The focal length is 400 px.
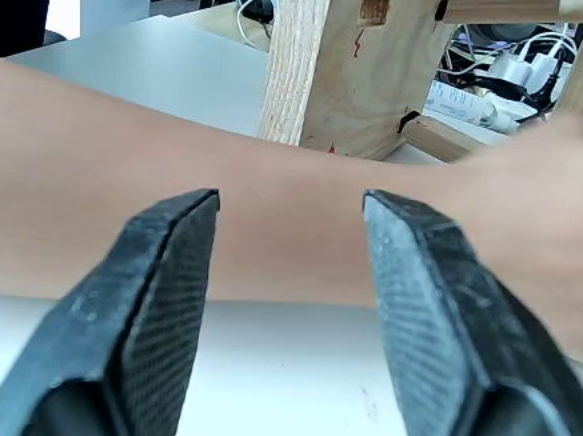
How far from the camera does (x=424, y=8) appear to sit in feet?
0.852

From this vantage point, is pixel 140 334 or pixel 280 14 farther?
pixel 280 14

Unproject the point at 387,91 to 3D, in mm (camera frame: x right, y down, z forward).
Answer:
(66, -88, 273)

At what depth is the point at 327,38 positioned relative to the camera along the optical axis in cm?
17.9

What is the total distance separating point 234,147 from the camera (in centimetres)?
14.0

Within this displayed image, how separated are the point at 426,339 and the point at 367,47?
19.4cm

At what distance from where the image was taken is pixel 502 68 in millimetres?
590

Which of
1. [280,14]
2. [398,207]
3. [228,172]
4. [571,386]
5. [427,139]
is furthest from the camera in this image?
[427,139]

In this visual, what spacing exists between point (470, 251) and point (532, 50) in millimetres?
657

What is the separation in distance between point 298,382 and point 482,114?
439 millimetres

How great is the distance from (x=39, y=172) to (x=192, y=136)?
1.88 inches

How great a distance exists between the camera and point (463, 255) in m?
0.065

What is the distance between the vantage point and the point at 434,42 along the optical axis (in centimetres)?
30.2

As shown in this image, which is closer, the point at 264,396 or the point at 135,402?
the point at 135,402

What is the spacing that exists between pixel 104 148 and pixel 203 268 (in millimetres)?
67

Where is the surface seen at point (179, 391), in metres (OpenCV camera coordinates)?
(-0.021, 0.032, 0.077)

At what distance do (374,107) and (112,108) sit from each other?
17.6 centimetres

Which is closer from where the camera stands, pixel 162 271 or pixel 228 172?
pixel 162 271

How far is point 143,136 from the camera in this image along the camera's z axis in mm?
135

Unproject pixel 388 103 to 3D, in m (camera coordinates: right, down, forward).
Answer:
(0.070, -0.083, 0.284)

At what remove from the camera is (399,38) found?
0.814 ft

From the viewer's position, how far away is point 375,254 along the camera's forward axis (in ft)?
0.299

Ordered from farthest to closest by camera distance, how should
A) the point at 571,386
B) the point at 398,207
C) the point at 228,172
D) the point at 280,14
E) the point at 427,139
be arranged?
1. the point at 427,139
2. the point at 280,14
3. the point at 228,172
4. the point at 398,207
5. the point at 571,386
